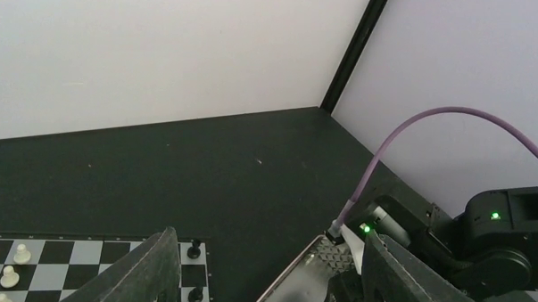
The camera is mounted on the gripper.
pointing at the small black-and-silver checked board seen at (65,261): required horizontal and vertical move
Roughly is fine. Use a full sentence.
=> In its own frame, the gripper should go toward the small black-and-silver checked board seen at (65,261) by 24 cm to the left and 24 cm down.
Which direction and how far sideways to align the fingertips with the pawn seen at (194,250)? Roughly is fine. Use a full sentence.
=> The left-right offset of the pawn seen at (194,250) with respect to the end effector is 10 cm to the left.
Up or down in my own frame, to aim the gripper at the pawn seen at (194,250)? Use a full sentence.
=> In the gripper's frame, pointing straight at the pawn seen at (194,250) requires the gripper to move down.
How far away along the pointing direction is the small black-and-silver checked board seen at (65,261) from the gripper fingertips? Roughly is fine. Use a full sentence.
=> Moving straight along its axis, the tool tip reaches the level of the small black-and-silver checked board seen at (65,261) after 22 cm.
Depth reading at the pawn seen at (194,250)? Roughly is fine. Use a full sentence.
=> The depth of the pawn seen at (194,250) is 46 cm.
